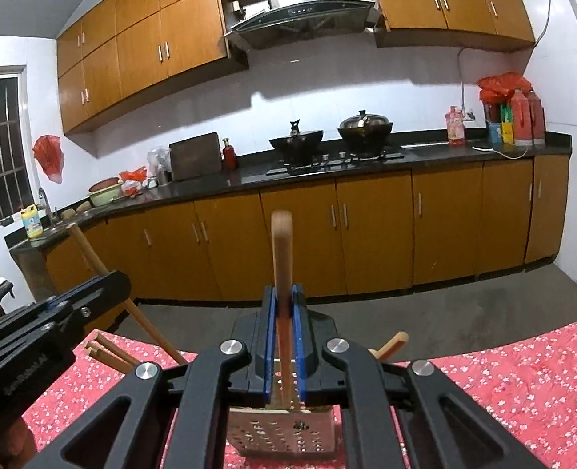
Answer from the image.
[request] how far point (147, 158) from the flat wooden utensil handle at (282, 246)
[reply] 2.182 metres
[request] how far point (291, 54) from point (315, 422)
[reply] 1.940 metres
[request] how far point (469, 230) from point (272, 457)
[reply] 1.448 metres
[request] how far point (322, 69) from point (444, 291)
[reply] 1.601 metres
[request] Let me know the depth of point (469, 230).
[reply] 1.262 metres
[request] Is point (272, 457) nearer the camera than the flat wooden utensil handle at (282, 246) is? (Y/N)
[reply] N
